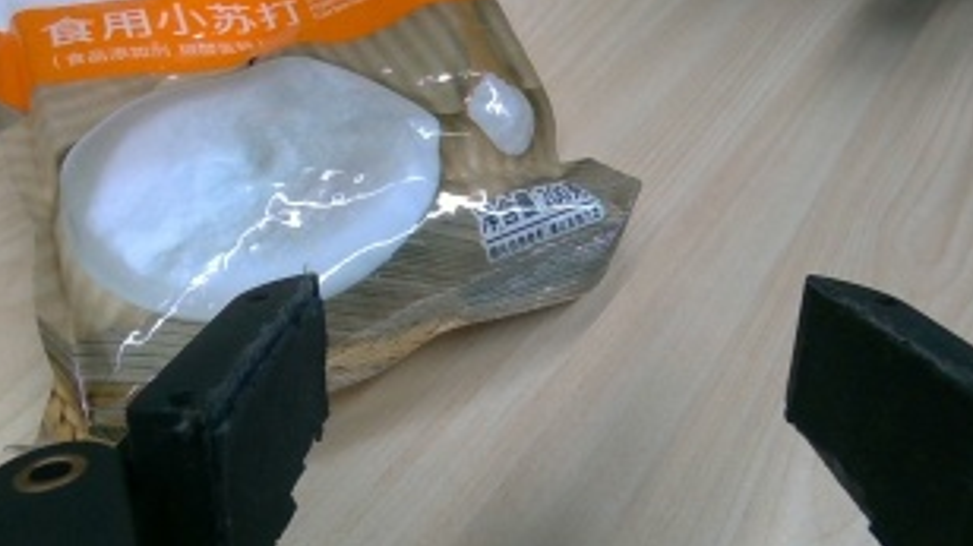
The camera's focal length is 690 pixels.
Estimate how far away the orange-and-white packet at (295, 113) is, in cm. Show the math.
Physical size ≈ 14.0 cm
Opposite edges: (15, 175), (530, 62)
Apparent size = √((530 - 15)² + (175 - 62)²) = 527 px
Distance from the camera = focal length · physical size / apparent size = 690 · 14.0 / 527 = 18.3 cm
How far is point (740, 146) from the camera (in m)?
0.220
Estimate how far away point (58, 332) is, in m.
0.143
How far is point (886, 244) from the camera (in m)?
0.200
